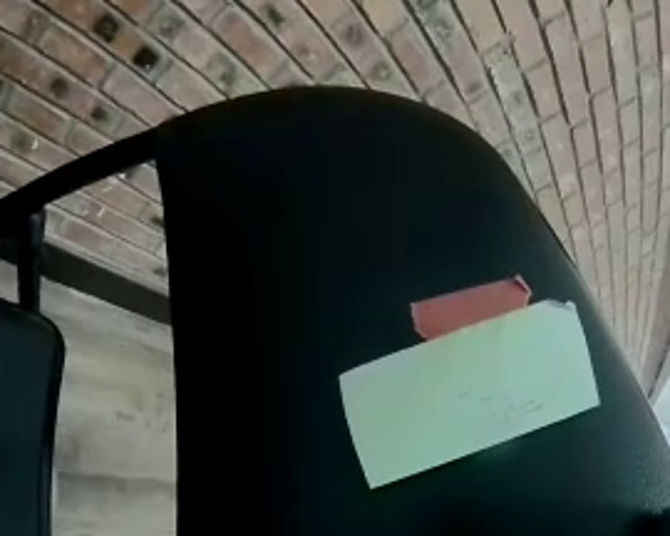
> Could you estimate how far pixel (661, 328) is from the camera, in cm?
147.3 cm
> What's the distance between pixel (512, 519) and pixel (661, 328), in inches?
84.5 in
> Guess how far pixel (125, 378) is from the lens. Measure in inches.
29.5 in
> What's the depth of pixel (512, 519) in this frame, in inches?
3.0 in
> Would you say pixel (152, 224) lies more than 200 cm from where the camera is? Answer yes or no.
no
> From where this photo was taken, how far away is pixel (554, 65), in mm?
583 mm
